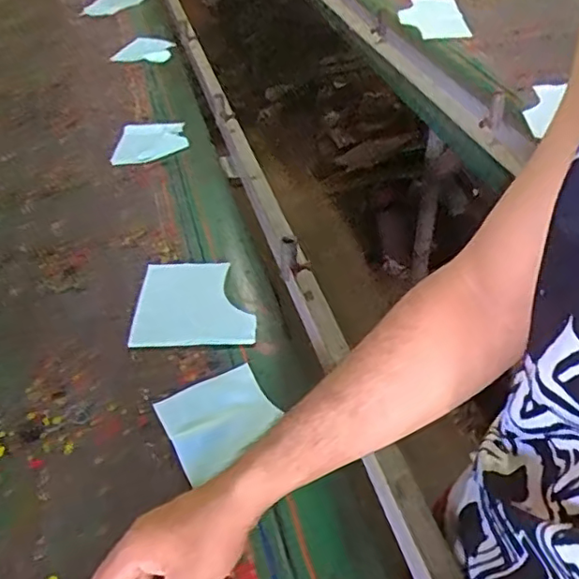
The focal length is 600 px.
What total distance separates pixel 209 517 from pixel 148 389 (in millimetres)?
254

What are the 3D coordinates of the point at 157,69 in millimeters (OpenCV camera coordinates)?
(-300, -501, 1357)

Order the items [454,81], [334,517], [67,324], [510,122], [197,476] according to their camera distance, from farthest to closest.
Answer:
[454,81] > [510,122] > [67,324] > [197,476] > [334,517]

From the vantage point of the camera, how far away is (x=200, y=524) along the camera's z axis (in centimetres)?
42.6

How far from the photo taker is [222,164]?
104.3cm

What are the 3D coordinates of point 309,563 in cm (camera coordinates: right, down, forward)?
(1.6, 22.4, 48.7)

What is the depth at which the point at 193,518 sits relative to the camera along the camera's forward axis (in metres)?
0.427

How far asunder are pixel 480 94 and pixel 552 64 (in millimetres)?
154

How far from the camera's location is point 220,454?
0.596m

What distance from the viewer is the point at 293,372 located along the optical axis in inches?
26.53

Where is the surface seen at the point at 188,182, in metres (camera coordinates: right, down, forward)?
(-0.174, -0.185, 1.027)

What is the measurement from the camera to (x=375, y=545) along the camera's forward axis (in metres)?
0.503

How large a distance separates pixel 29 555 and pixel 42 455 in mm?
102

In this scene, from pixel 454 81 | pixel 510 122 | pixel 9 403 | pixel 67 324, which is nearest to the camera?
pixel 9 403

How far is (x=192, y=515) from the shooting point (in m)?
0.428

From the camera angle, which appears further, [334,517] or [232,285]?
[232,285]

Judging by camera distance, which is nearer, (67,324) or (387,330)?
(387,330)

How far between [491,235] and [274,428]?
0.211 m

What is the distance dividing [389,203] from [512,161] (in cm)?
103.7

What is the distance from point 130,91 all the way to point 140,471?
3.223 feet

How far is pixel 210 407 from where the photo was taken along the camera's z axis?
632 mm

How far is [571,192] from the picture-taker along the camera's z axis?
0.276 meters
